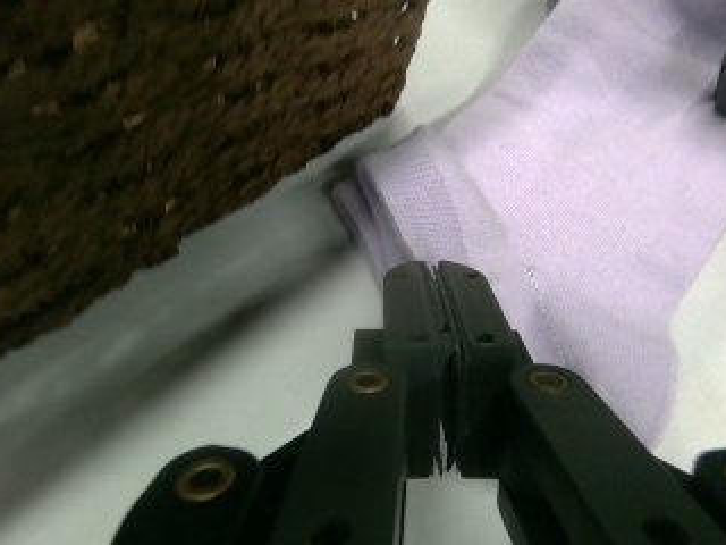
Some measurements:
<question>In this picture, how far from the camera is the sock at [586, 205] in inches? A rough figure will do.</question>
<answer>5</answer>
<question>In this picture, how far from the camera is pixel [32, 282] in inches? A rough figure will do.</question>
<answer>4</answer>
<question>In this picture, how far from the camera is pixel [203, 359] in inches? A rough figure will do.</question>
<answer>5</answer>
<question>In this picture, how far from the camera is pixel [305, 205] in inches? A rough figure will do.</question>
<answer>5</answer>
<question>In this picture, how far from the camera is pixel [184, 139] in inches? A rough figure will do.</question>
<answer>4</answer>
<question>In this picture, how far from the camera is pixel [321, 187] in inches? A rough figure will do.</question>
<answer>6</answer>
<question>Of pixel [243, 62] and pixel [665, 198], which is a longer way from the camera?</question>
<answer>pixel [665, 198]</answer>
